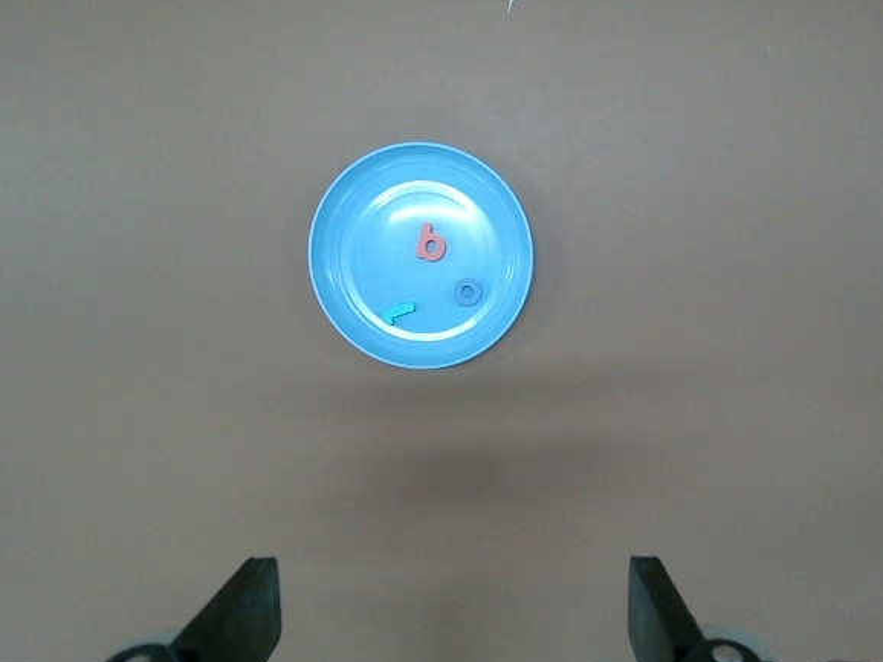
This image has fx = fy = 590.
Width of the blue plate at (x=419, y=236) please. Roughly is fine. 20 centimeters
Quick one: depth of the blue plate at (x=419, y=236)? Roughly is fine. 53 centimeters
